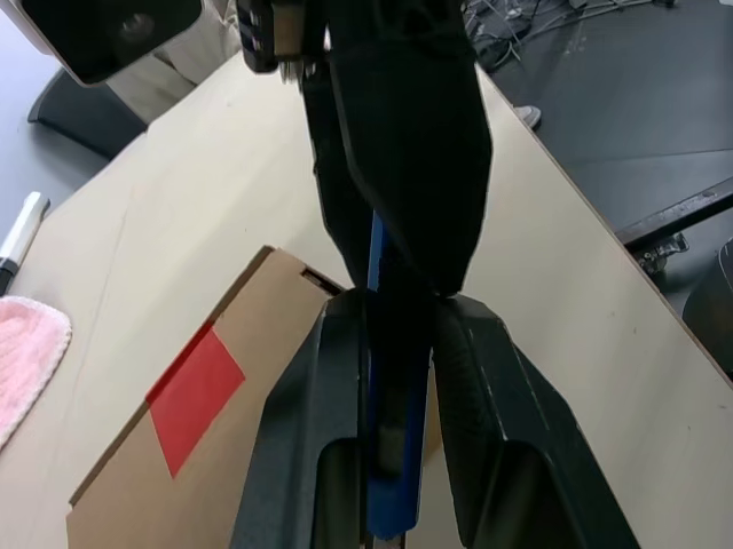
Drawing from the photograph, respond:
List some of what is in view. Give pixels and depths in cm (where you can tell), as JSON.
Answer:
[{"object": "box", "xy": [229, 459]}, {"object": "blue cutter", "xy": [387, 459], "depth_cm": 9.1}]

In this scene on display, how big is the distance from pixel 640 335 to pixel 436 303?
12.4cm

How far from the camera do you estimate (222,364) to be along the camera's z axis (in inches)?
6.41

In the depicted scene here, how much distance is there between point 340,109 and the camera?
8.3 cm

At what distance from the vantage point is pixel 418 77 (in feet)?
0.26

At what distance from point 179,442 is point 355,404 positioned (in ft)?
0.39

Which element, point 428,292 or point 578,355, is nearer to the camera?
point 428,292

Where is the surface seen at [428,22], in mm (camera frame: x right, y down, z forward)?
(11, -44, 78)

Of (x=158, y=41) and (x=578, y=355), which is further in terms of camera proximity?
(x=578, y=355)

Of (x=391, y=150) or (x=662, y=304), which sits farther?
(x=662, y=304)

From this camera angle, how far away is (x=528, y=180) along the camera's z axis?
0.25m

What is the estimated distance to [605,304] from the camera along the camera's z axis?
0.19 m

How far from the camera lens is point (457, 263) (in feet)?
0.28

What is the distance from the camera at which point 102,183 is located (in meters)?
0.80

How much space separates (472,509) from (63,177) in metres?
1.09

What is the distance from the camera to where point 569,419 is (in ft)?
0.21

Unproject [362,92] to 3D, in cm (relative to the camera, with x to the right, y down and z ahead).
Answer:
(-0.1, -3.3, 8.0)

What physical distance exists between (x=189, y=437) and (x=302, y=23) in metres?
0.13
